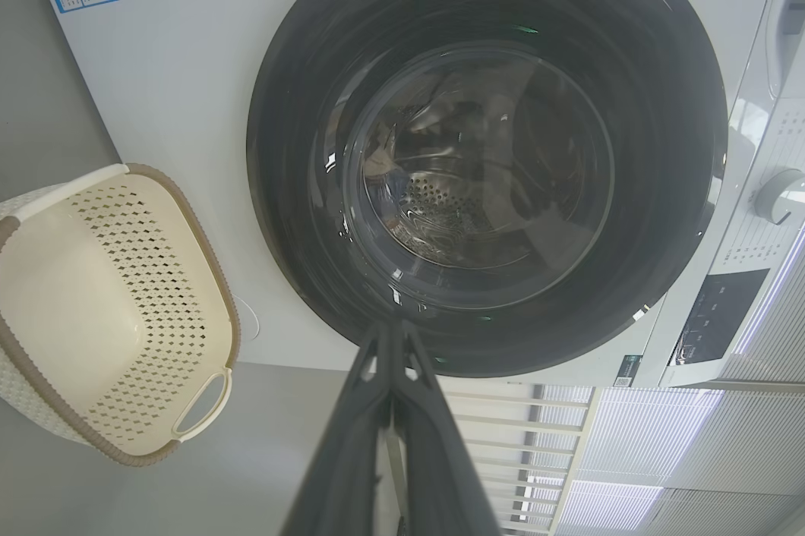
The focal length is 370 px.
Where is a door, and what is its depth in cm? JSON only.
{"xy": [295, 190], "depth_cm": 41.8}
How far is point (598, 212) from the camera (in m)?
0.40
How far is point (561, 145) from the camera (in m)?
0.39
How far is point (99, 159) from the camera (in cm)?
45.3
